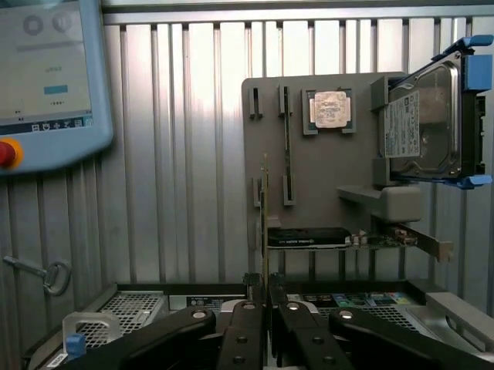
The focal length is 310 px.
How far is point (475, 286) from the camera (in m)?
0.40
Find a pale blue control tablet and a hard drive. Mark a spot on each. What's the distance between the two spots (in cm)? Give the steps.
Pale blue control tablet: pixel (55, 111), depth ≈ 35.5 cm
Hard drive: pixel (431, 140), depth ≈ 26.6 cm
Difference across the image ≈ 39.1 cm
Depth difference = 35.5 − 26.6 = 8.9 cm
Straight-line distance = √(difference across the image² + depth difference²) = √(39.1² + 8.9²) = 40.1 cm
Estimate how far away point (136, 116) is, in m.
0.39
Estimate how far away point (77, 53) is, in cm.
35.2
